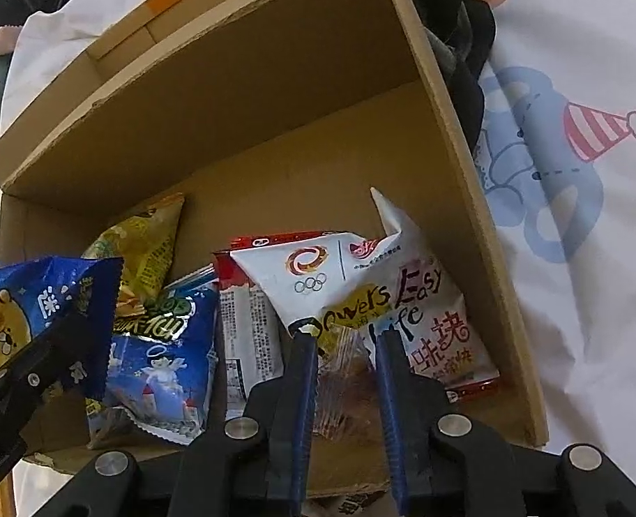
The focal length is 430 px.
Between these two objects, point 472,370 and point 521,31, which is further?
point 521,31

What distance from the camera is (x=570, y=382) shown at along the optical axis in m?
0.16

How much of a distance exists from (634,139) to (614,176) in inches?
0.95

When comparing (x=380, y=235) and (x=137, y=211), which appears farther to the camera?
(x=137, y=211)

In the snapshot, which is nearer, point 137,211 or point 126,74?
point 126,74

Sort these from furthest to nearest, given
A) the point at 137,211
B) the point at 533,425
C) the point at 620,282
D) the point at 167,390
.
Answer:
the point at 137,211
the point at 167,390
the point at 620,282
the point at 533,425

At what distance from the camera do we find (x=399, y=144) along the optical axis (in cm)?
22.6

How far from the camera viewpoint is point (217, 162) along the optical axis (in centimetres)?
27.7

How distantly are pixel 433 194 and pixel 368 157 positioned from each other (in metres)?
0.04

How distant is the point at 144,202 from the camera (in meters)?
0.31

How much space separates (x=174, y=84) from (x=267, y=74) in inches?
1.85

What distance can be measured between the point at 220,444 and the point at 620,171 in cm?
20.4

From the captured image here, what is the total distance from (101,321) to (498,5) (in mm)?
301

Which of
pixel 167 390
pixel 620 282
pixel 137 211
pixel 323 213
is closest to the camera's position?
pixel 620 282

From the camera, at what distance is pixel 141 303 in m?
0.24

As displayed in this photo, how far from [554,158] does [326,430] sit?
169 mm

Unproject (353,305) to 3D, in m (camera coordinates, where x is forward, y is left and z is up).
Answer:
(0.163, -0.013, -0.018)

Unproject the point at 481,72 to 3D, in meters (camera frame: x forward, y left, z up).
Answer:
(0.236, -0.101, 0.115)

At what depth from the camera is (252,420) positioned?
0.08 meters

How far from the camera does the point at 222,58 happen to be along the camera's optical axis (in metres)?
0.18

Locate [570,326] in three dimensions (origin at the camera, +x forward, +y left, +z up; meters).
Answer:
(0.169, -0.113, -0.032)

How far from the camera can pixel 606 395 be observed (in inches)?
5.79

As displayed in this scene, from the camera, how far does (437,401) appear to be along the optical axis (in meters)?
0.09
